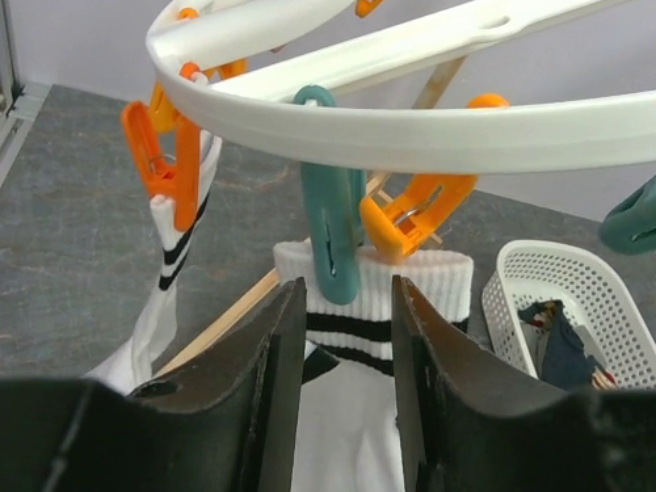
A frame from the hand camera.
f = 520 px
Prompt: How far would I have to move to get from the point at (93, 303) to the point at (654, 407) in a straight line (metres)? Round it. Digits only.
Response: 0.61

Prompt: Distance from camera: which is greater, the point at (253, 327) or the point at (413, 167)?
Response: point at (413, 167)

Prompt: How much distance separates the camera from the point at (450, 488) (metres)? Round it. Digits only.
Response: 0.06

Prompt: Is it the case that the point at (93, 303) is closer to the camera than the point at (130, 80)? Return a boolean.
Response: True

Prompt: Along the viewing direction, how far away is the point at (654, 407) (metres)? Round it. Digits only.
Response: 0.03

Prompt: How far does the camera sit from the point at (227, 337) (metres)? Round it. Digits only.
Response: 0.10

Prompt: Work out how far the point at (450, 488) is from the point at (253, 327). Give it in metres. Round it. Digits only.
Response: 0.05

